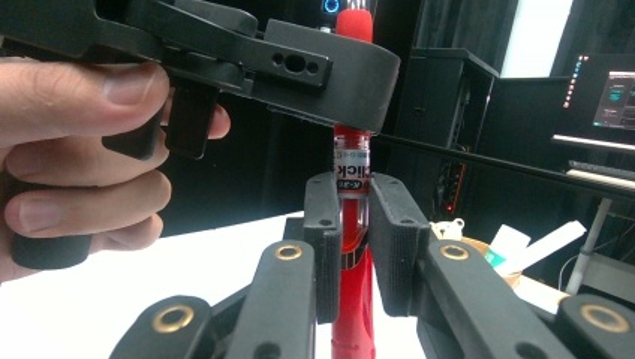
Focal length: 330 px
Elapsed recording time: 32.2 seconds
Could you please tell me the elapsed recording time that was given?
32.2 seconds
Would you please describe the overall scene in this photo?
A dark gripper is in the foreground around a red, pen-like object, while a hand on the left holds a black device whose end also meets that object. Behind them are a bright white surface, dark cabinets or equipment, and a screen on the right. A few white items are resting near a container on the right side.
Looking at this photo, what's the depth of the red pen near (x=352, y=175)? No need to be exact.
In camera coordinates, the red pen near (x=352, y=175) has a depth of 11 cm.
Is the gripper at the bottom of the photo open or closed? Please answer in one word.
Closed
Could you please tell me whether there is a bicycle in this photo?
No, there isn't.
Tell me which of pixel (x=137, y=124) and pixel (x=48, y=274) sits nearer to the lens.
Out of pixel (x=137, y=124) and pixel (x=48, y=274), closest to the camera is pixel (x=137, y=124).
